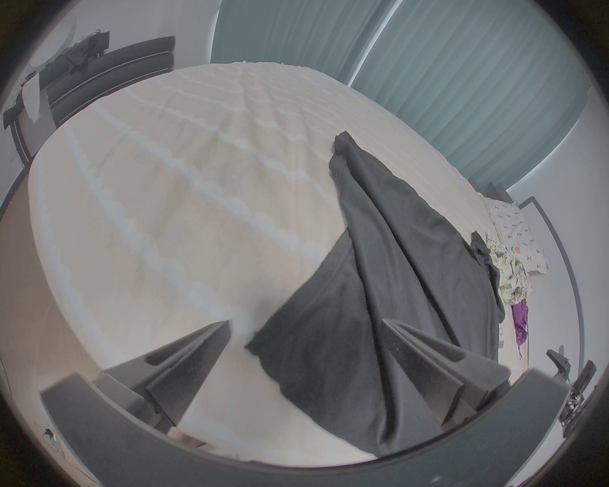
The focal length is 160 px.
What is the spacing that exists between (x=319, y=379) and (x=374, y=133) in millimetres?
524

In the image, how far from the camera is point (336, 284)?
130 mm

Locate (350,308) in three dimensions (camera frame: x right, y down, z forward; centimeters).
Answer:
(3.7, 5.2, 12.5)

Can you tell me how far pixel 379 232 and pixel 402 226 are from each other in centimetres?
5.7

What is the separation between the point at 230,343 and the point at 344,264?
108mm

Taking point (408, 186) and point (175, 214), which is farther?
point (408, 186)

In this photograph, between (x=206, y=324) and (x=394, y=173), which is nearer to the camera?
(x=206, y=324)

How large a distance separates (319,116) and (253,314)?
15.16 inches

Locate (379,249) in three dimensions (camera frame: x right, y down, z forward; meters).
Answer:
(0.082, 0.007, 0.169)

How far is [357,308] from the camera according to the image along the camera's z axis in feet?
0.418

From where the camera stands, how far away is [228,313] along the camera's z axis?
0.326 ft

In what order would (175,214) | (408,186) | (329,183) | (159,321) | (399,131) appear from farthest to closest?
1. (399,131)
2. (408,186)
3. (329,183)
4. (175,214)
5. (159,321)

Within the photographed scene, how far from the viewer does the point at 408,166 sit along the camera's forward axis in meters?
0.354

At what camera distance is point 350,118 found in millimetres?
370

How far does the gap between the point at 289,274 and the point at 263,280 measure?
0.066 feet

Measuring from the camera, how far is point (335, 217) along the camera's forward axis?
0.561ft

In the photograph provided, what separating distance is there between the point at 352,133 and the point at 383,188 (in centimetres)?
18.0

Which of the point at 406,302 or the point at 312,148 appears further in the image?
the point at 312,148

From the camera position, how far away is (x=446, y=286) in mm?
194

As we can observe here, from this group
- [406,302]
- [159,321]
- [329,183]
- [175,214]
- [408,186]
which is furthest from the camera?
[408,186]

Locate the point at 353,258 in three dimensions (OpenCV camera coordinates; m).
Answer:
(0.046, 0.014, 0.150)

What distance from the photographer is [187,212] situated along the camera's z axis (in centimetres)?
11.9

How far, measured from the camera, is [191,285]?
9.8 cm
